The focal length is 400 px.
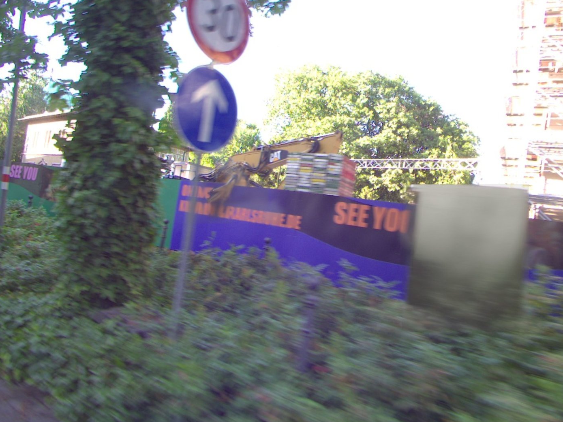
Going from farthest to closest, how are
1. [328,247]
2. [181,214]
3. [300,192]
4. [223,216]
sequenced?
[181,214] > [223,216] > [300,192] > [328,247]

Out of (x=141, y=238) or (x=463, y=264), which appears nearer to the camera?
(x=141, y=238)

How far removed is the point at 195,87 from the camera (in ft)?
8.97

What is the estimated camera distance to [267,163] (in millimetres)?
13852

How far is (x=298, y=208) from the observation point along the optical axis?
7038 mm

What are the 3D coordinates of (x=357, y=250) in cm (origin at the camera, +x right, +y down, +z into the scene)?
(123, 61, 638)

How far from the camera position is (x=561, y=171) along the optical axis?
626 inches

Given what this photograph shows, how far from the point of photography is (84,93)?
3821 mm

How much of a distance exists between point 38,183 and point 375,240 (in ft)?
33.2

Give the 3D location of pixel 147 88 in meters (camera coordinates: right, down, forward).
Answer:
(-1.24, -1.11, 3.90)

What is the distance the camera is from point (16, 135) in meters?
60.2

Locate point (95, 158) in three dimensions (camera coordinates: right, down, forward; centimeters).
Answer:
(-165, -45, 376)

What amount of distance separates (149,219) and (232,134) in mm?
1418

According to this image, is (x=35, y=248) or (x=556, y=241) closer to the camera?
(x=556, y=241)

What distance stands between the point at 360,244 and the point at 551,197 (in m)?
11.5

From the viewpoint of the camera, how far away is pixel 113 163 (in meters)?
3.65

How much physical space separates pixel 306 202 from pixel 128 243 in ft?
12.0

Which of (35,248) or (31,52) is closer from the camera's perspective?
(31,52)

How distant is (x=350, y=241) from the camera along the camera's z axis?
645cm

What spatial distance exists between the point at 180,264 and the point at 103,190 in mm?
3509

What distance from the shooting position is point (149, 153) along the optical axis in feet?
13.5

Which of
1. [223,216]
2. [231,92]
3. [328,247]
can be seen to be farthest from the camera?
[223,216]

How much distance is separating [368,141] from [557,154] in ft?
72.4
